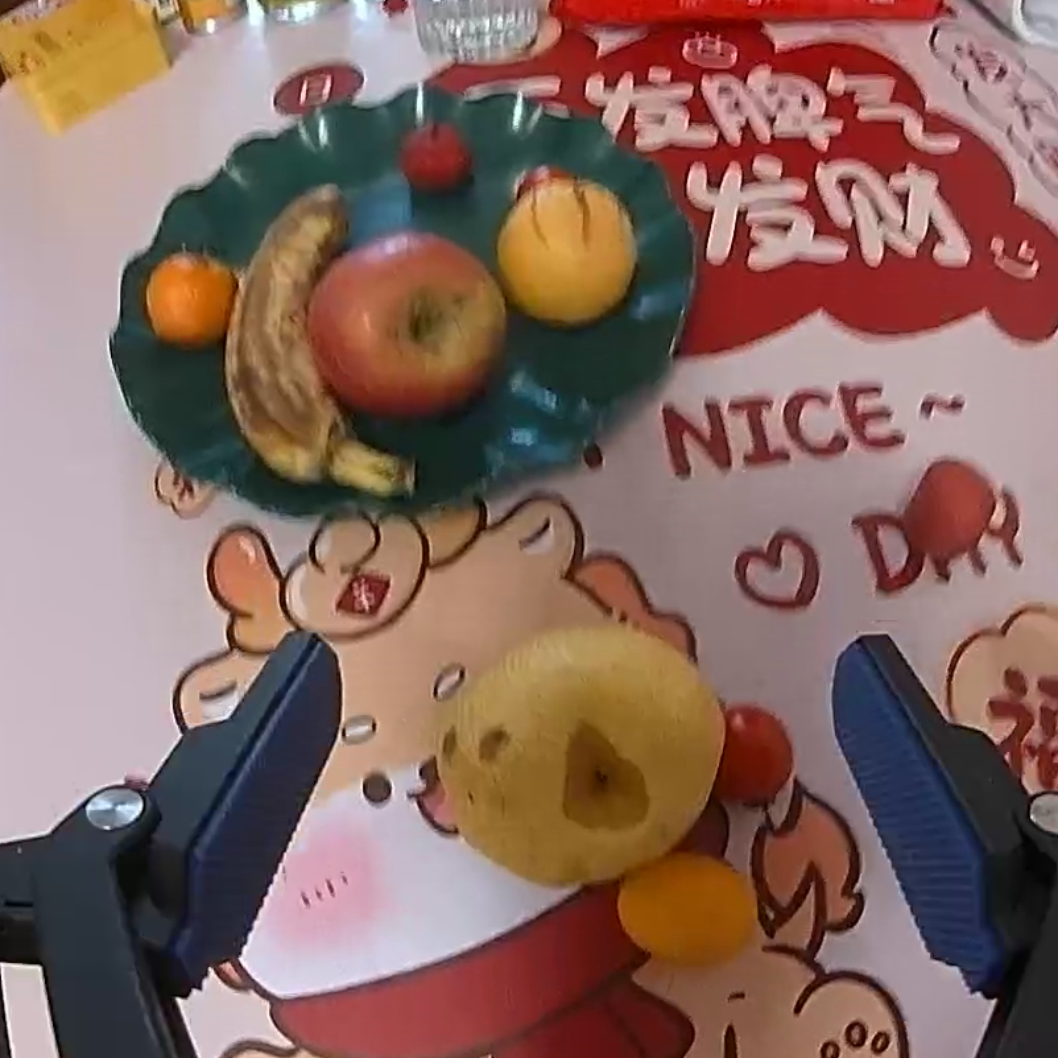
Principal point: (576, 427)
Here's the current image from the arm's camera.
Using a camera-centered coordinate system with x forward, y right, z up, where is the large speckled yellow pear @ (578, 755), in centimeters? (18.2, 0.0, -7.5)
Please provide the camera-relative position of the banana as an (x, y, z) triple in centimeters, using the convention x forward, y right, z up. (25.6, -9.4, 0.6)
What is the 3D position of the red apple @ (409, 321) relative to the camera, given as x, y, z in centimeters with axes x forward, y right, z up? (25.4, -5.3, 3.7)
